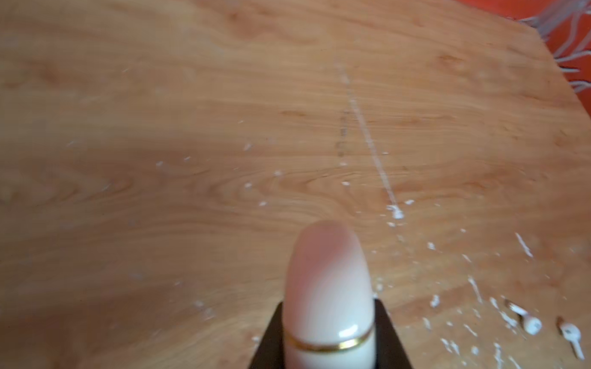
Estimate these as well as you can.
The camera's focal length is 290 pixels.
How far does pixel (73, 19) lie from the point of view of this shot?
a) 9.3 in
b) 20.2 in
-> a) 9.3 in
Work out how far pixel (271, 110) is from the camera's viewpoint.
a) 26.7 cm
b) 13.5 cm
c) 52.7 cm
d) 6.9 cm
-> a) 26.7 cm
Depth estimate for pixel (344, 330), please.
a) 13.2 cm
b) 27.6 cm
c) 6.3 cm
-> c) 6.3 cm
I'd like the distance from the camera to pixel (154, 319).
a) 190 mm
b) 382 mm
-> a) 190 mm
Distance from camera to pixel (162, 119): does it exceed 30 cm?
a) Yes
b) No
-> b) No
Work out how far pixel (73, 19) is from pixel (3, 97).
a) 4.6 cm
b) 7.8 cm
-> b) 7.8 cm
